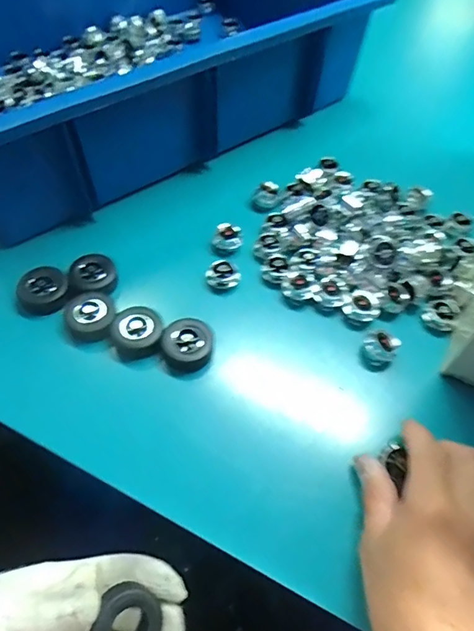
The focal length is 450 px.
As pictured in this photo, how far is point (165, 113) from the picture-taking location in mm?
393

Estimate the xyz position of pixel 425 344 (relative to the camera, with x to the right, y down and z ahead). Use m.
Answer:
(0.150, 0.023, 0.356)

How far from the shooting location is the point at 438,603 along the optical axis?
0.200m

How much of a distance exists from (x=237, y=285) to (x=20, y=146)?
0.188 m

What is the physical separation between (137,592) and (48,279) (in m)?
0.228

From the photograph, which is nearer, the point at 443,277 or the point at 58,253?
the point at 443,277

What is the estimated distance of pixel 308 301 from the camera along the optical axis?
0.360m

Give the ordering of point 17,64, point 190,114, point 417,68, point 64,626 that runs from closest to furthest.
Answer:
point 64,626 → point 190,114 → point 17,64 → point 417,68

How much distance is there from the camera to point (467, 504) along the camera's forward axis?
221 millimetres

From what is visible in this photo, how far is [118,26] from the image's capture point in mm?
600

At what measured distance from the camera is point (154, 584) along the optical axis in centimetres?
25.7

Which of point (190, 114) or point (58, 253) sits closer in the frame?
point (190, 114)

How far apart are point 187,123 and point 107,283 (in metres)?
0.175

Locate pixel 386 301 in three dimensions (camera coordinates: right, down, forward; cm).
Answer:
(11.7, -1.1, 35.2)

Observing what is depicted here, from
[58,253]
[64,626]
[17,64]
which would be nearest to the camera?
[64,626]

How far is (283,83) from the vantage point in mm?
475

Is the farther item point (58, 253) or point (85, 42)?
point (85, 42)

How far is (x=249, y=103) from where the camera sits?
46.5 cm

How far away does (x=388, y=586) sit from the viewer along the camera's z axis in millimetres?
211

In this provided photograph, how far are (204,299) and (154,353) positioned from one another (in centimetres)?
6.6

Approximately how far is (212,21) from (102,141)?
394mm

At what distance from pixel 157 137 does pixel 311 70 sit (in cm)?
18.9

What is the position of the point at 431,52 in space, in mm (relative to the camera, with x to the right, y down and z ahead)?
(446, -603, 1032)
